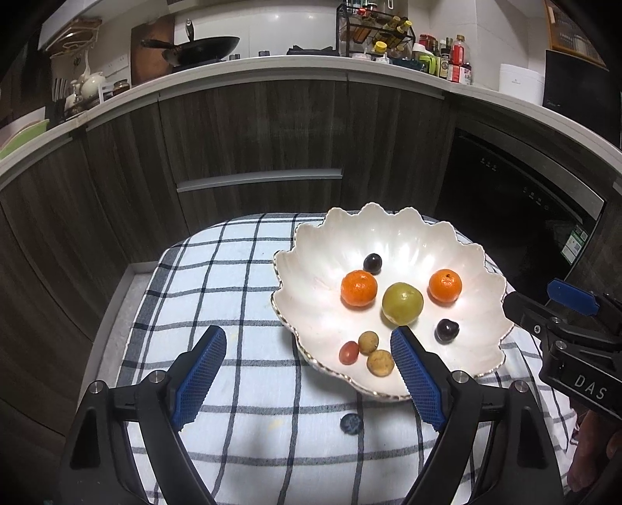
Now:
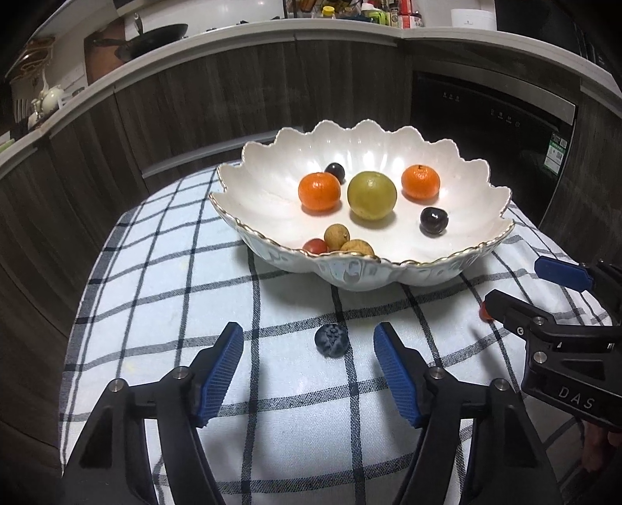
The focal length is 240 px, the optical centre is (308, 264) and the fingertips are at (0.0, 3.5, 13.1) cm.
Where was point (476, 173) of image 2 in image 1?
[493, 289]
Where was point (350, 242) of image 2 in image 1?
[378, 351]
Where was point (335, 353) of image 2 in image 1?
[353, 433]
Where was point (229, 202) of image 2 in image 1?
[283, 298]
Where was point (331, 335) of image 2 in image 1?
[353, 422]
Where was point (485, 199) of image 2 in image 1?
[494, 316]
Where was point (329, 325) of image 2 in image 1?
[352, 414]
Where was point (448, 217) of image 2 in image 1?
[459, 328]
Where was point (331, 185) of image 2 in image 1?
[371, 288]
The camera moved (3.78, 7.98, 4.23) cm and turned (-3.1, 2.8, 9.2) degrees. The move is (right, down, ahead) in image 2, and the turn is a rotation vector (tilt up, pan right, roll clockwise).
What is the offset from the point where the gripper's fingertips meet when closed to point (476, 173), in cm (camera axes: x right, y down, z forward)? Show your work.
Same point in image 1: (493, 289)
Lens distortion: too large to triangulate
Depth by eye ≈ 20.0 cm
Right of the camera ≈ 18.3 cm
Down from the camera ≈ -10.0 cm
Offset = (right, down, depth) − fingertips = (18.3, -10.0, 20.0) − (0.0, 3.5, 13.1) = (18.3, -13.5, 6.9) cm
Between the fingers? no
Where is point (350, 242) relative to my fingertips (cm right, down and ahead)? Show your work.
Same point in image 1: (378, 351)
Lens distortion: too large to triangulate
Depth by eye ≈ 17.9 cm
Right of the camera = (x − centre x) × depth ÷ focal length = (350 − 308) × 17.9 ÷ 240 = 3.1 cm
Down from the camera = (y − centre y) × depth ÷ focal length = (242 − 264) × 17.9 ÷ 240 = -1.6 cm
Offset = (right, down, depth) − fingertips = (3.1, -1.6, 17.9) − (0.0, 3.5, 13.1) = (3.1, -5.1, 4.8) cm
Between the fingers? no
